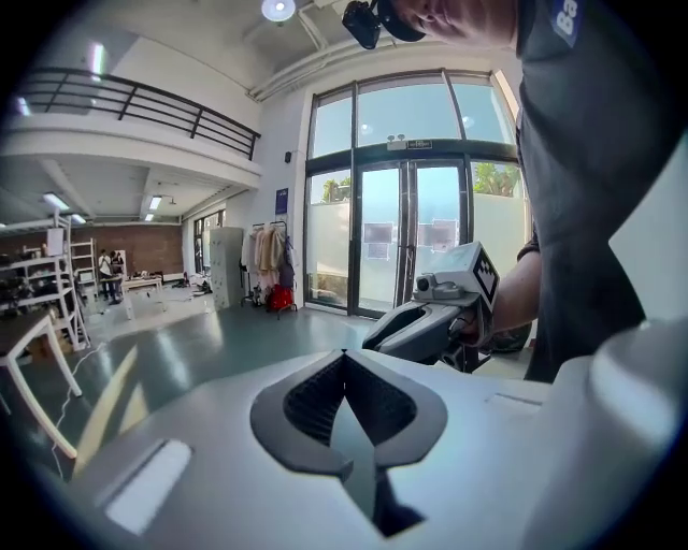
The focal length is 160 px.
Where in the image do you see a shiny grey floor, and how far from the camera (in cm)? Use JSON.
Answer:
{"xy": [214, 353], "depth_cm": 141.4}

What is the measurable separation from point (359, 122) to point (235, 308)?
13.184ft

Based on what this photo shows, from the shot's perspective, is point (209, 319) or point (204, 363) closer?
point (204, 363)

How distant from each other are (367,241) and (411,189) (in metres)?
1.012

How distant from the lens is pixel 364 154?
2.242 metres

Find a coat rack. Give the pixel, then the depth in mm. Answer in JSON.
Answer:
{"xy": [269, 252], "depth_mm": 2373}

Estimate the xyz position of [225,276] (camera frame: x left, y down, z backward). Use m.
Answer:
(2.478, 0.103, -2.934)

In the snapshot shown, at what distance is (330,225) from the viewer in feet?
8.904

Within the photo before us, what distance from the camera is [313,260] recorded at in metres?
2.937

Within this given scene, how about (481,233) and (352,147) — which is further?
(352,147)

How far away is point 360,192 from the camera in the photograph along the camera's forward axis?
241.8cm

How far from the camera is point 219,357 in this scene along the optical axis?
138.7cm

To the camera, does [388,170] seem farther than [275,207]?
No

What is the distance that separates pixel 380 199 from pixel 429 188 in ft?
2.425

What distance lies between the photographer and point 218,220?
4050mm

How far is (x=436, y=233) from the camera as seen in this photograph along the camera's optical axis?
6.781ft

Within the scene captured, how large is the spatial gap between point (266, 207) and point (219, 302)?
2.370m

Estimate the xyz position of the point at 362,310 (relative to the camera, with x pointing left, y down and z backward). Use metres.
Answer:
(-0.298, 0.651, -2.633)

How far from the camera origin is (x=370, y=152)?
2.202 metres
